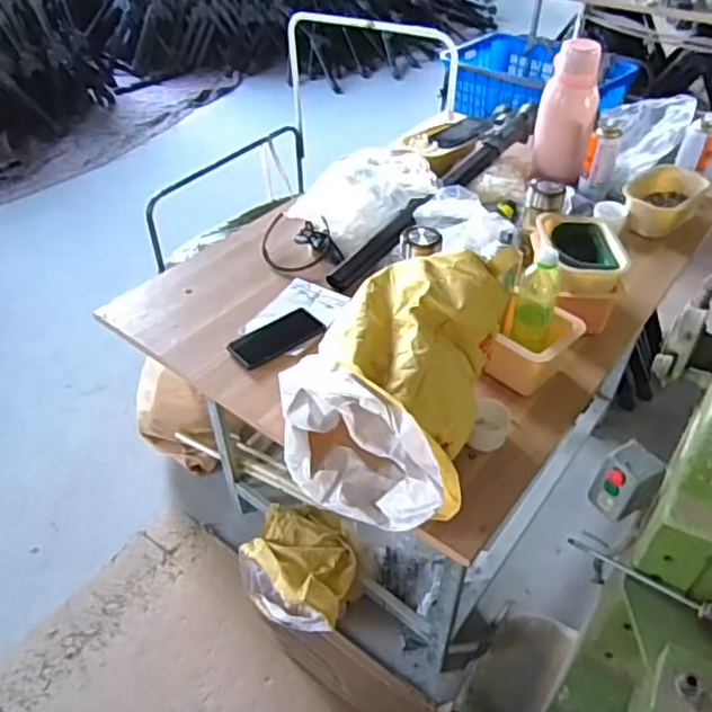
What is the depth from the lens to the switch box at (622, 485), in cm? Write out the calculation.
Edge pixels: (651, 453), (602, 514)
Physical size across the line of sight: about 9.3 cm
Apparent size = sqrt((651 - 602)^2 + (514 - 453)^2) = 78 px
Focal length: about 630 px
Depth = focal length * physical size / apparent size = 630 * 9.3 / 78 = 75.1 cm
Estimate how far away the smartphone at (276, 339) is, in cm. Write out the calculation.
Edge pixels: (234, 359), (316, 318)
Physical size across the line of sight: about 16.1 cm
Apparent size = sqrt((316 - 234)^2 + (359 - 318)^2) = 92 px
Depth = focal length * physical size / apparent size = 630 * 16.1 / 92 = 110.2 cm
